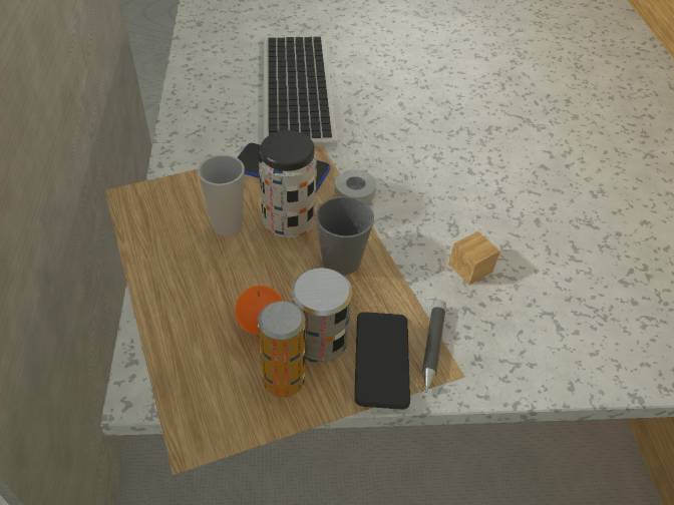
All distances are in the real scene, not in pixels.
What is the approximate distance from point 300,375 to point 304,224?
268mm

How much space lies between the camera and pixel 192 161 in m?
1.092

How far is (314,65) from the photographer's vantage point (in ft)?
4.189

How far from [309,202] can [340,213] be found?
5.0 centimetres

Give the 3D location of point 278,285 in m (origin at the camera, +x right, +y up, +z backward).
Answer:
(-0.084, -0.047, -0.917)

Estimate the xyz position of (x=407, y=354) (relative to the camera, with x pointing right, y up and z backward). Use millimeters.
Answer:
(91, -132, -839)

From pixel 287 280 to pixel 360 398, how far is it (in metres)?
0.216

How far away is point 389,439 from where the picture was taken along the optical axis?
4.981 feet

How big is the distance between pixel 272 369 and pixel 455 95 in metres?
0.734

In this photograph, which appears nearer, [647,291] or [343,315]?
[343,315]

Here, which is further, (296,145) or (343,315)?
(296,145)

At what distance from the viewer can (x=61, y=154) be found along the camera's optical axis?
1.096 meters

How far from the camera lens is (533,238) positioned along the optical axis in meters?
1.002

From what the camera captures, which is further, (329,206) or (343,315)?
(329,206)

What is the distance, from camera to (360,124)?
1.180 m

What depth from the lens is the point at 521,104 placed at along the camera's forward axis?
1.239 meters

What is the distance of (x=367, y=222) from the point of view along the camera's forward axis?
90.8 cm

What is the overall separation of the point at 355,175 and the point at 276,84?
30.1cm

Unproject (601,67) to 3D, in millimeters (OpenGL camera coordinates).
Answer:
(533, 374, -1336)

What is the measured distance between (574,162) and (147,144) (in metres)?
1.191

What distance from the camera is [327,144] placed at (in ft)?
3.698
